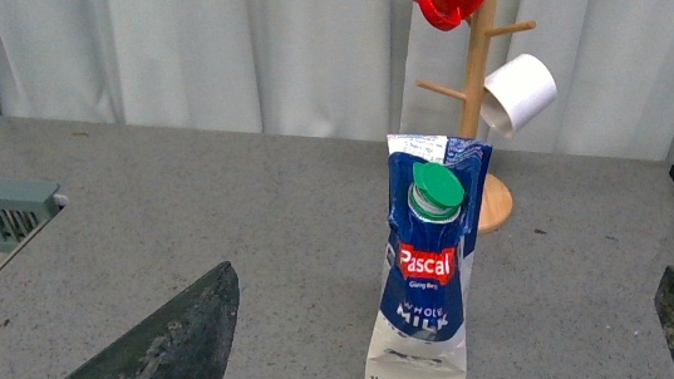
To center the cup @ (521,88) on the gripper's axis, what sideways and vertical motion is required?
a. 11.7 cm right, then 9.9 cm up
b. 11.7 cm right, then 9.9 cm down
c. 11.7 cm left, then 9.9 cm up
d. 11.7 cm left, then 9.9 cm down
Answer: b
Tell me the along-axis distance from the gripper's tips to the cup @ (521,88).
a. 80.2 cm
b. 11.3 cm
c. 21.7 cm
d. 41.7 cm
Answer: d
